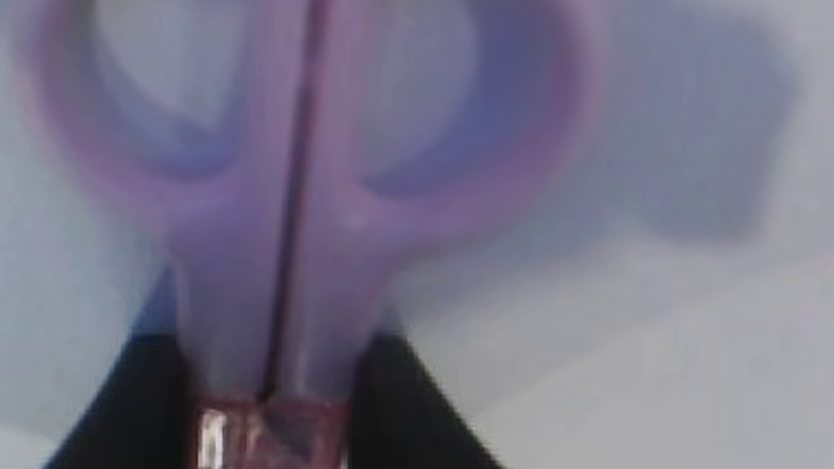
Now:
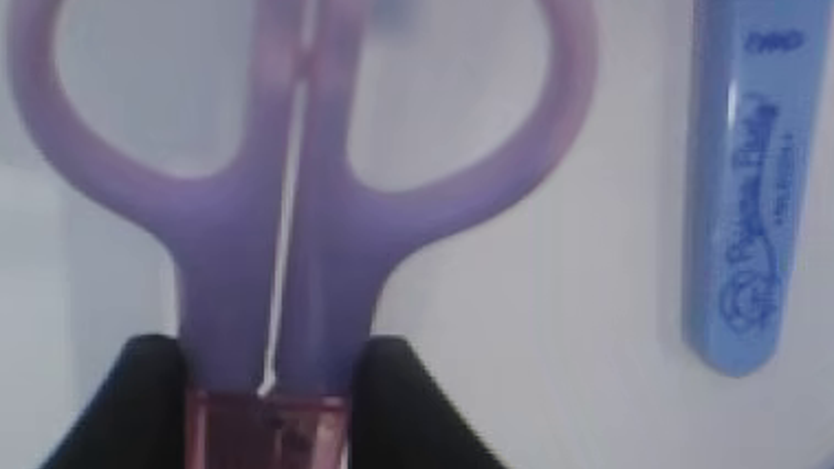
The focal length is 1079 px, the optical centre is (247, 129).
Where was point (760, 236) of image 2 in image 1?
out of view
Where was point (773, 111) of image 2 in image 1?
out of view
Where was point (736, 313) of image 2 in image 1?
out of view
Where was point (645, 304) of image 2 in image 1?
out of view
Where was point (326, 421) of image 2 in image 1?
moved
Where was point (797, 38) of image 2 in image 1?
out of view
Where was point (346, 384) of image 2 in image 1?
on the gripper
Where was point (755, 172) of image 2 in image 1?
out of view
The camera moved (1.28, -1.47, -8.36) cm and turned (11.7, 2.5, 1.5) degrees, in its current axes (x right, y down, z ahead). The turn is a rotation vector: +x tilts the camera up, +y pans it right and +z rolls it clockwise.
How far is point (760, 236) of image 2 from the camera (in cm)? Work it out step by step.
Match in image 1: out of view, so can't triangulate
Estimated depth ≈ 18.3 cm
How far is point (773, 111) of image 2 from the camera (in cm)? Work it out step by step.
Match in image 1: out of view, so can't triangulate
Estimated depth ≈ 17.7 cm
